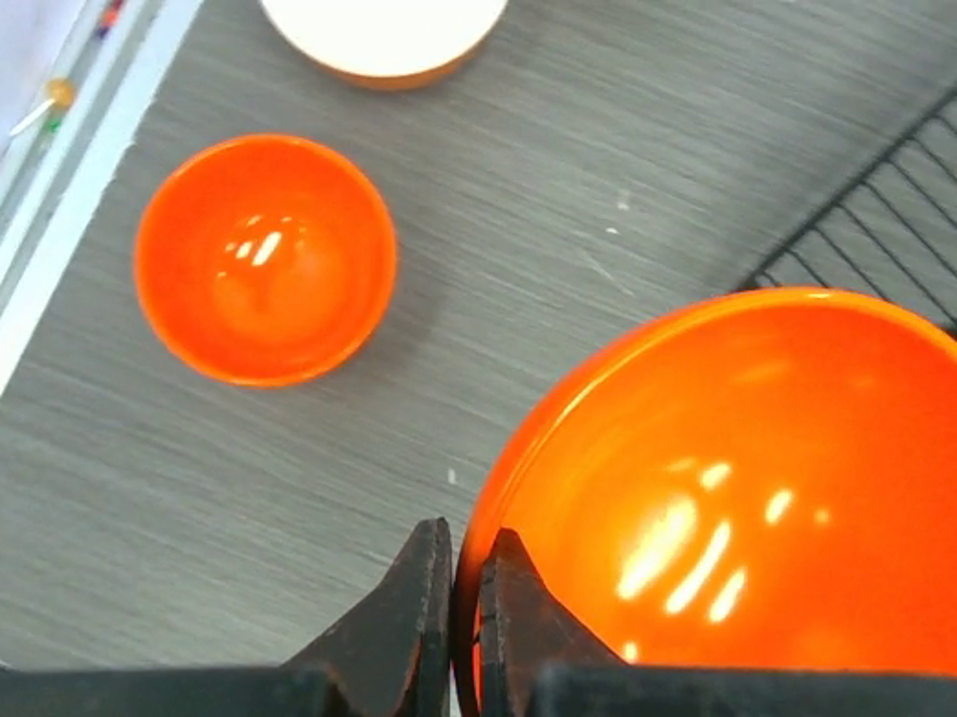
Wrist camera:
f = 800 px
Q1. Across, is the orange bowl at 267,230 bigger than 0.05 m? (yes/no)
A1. Yes.

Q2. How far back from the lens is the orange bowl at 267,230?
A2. 370 mm.

